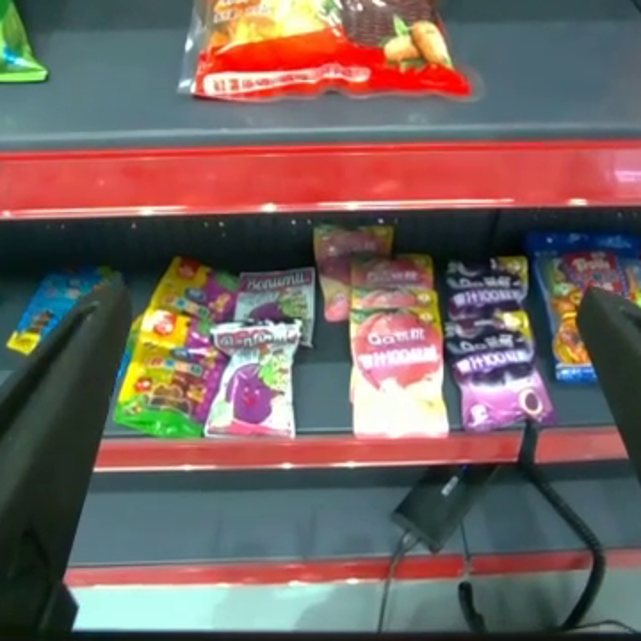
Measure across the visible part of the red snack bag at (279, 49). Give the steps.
Real size ~ 16.4 cm
Edges: (189, 49), (447, 49)
Apparent size = 447 - 189 = 258 px
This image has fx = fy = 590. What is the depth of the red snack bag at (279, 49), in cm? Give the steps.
Distance = focal length * real size / apparent size = 590 * 16.4 / 258 = 37.5 cm
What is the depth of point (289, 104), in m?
0.367
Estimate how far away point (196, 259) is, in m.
0.825
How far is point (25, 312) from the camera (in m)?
0.750
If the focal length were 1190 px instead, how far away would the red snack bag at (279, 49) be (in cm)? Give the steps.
Distance = focal length * real size / apparent size = 1190 * 16.4 / 258 = 75.6 cm
